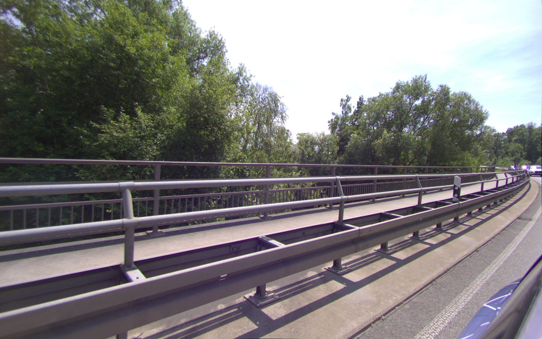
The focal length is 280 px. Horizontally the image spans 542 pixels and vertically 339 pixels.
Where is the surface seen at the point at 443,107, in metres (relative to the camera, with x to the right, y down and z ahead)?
(22.40, -7.15, 35.69)

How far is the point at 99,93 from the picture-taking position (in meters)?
9.38

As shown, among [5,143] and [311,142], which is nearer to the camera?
[5,143]

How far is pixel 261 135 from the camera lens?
1477cm

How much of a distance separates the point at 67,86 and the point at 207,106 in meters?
4.36

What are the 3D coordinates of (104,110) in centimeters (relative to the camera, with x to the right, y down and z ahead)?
(-478, -157, 825)

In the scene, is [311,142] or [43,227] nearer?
[43,227]

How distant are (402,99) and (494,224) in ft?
101

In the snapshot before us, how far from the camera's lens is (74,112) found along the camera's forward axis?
9.23 m

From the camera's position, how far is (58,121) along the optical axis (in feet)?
29.1

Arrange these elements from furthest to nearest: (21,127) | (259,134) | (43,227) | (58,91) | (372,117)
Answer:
1. (372,117)
2. (259,134)
3. (58,91)
4. (21,127)
5. (43,227)

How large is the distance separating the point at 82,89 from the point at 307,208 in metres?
8.08

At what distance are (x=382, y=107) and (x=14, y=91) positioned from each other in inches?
1449

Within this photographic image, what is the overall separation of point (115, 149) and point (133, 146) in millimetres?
1173

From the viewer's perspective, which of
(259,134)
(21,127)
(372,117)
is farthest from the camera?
(372,117)

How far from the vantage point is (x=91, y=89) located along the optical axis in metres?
9.66

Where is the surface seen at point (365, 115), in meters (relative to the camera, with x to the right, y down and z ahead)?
(13.62, -6.76, 38.81)

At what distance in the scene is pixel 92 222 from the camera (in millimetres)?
9669

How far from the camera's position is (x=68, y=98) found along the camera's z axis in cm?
936

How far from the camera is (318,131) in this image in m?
41.7

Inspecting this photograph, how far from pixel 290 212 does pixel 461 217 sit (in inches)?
235

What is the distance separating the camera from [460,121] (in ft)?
108

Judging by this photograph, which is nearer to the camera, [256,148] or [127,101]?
[127,101]
